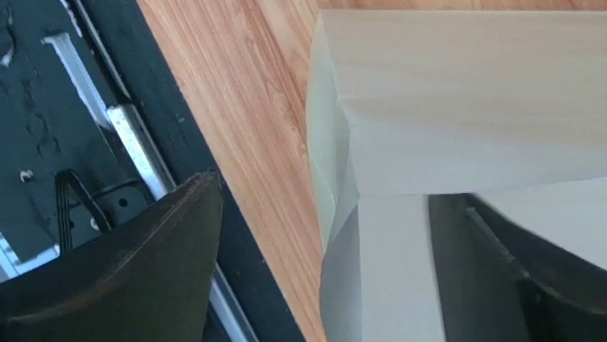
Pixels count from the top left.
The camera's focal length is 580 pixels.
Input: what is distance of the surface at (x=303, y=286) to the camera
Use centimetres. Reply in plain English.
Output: Looking through the camera, the surface at (x=303, y=286) is about 42.4cm away.
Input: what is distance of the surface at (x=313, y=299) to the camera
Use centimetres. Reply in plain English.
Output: Looking through the camera, the surface at (x=313, y=299) is about 42.8cm away.
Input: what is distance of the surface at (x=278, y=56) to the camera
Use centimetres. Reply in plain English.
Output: Looking through the camera, the surface at (x=278, y=56) is about 36.5cm away.
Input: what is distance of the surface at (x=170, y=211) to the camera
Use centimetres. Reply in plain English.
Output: Looking through the camera, the surface at (x=170, y=211) is about 11.5cm away.
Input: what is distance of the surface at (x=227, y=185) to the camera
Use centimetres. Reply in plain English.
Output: Looking through the camera, the surface at (x=227, y=185) is about 39.9cm away.
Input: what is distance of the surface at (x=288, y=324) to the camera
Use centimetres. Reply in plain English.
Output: Looking through the camera, the surface at (x=288, y=324) is about 43.8cm away.
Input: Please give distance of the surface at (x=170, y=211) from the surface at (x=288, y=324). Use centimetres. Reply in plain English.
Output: A string stretched from the surface at (x=170, y=211) to the surface at (x=288, y=324) would measure 34.0cm.
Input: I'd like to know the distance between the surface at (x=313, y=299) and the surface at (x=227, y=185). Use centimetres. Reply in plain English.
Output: The surface at (x=313, y=299) and the surface at (x=227, y=185) are 10.5cm apart.
